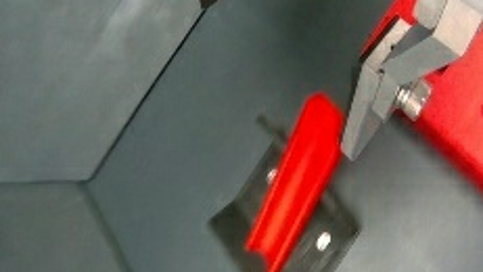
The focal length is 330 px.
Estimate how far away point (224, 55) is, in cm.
42.4
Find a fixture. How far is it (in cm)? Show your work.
Location: (291, 237)
Endpoints: (259, 255), (334, 106)
Size in the image = sqrt((334 - 259)**2 + (255 - 106)**2) = 167 px
Real size ~ 15.2 cm
Depth = focal length * real size / size in the image = 330 * 15.2 / 167 = 30.0 cm
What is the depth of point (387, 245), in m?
0.327
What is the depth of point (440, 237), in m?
0.314
